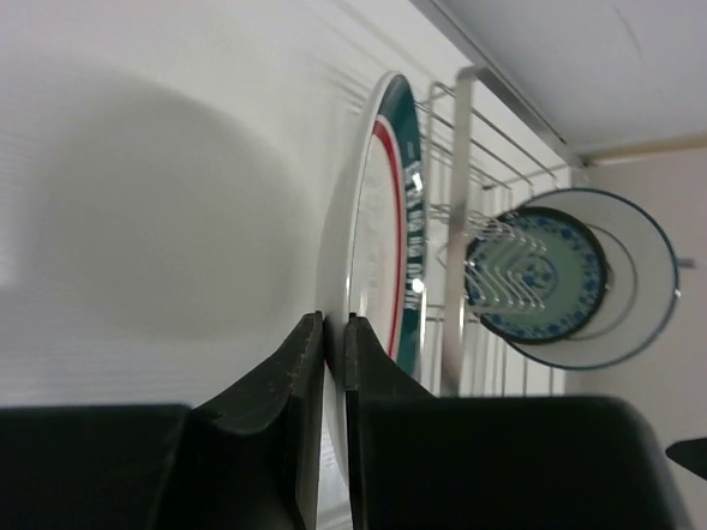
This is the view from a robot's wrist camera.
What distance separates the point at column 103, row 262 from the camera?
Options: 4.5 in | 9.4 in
9.4 in
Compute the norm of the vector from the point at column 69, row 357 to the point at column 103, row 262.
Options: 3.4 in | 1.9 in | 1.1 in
1.9 in
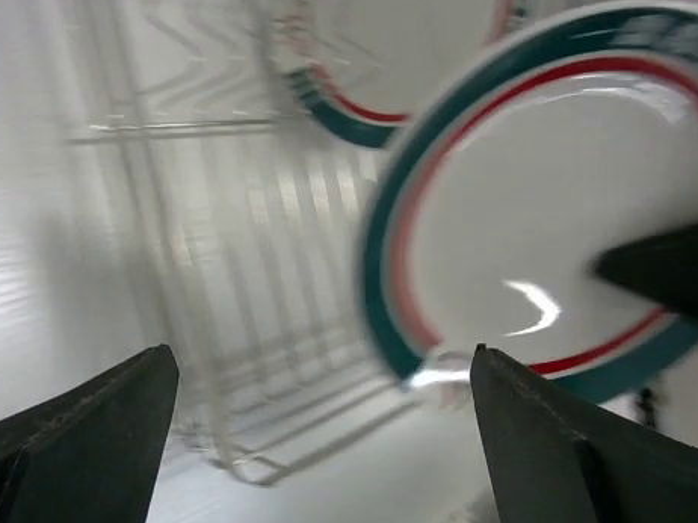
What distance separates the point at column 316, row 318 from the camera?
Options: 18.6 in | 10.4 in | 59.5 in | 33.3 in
18.6 in
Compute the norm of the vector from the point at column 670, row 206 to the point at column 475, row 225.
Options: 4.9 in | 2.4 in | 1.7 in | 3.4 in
3.4 in
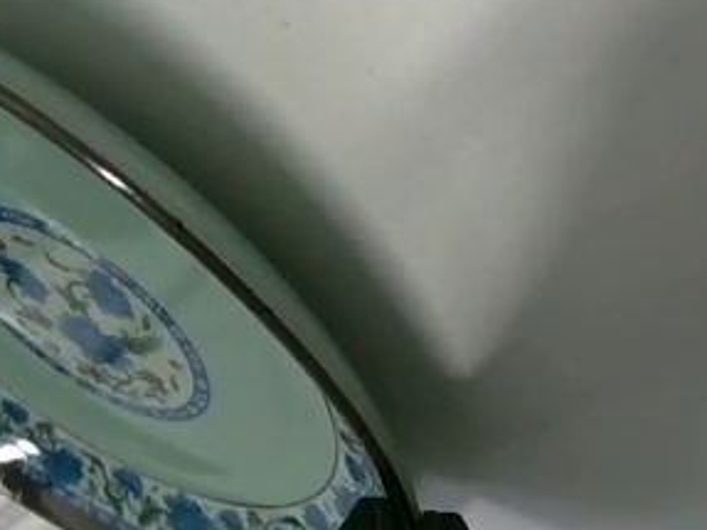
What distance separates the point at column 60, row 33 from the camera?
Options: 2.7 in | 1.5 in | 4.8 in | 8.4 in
4.8 in
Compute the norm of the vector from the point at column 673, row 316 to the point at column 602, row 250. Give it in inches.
0.4 in
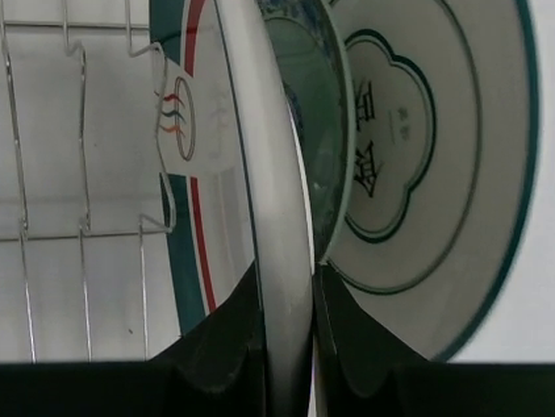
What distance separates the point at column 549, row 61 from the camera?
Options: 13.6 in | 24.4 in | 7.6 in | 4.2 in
13.6 in
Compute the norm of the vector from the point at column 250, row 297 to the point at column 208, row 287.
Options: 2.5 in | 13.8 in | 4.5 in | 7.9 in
4.5 in
